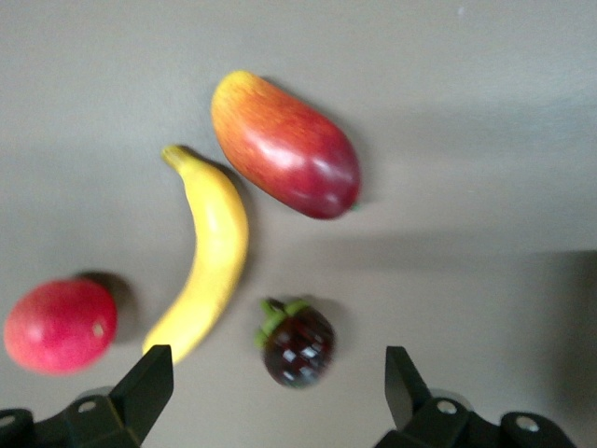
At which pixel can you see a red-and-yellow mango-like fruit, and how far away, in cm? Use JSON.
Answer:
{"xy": [285, 144], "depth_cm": 22.3}

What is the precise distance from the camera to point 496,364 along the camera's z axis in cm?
30.5

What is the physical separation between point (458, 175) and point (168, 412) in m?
0.345

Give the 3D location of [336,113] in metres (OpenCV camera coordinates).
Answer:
(0.026, -0.085, 0.268)

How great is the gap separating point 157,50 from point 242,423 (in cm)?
33.8

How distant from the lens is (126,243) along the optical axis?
31.4 centimetres

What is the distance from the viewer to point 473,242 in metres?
0.281

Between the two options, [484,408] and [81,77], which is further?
[484,408]

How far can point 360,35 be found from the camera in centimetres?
25.4

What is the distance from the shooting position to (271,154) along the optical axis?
22.5 cm

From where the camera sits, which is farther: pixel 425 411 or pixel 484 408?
pixel 484 408

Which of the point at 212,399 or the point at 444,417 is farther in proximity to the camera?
the point at 212,399

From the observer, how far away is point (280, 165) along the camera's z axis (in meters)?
0.227

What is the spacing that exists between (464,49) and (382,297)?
19.4 centimetres

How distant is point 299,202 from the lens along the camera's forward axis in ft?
0.784

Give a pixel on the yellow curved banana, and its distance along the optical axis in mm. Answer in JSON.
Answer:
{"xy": [212, 246], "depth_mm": 269}

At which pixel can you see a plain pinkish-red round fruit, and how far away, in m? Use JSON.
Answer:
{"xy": [61, 325], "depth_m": 0.272}

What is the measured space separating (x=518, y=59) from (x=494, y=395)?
271mm

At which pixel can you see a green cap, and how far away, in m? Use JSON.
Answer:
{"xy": [273, 323], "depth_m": 0.283}

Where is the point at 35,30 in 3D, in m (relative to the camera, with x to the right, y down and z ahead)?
(-0.205, -0.153, 0.277)

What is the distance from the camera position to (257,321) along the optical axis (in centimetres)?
32.0
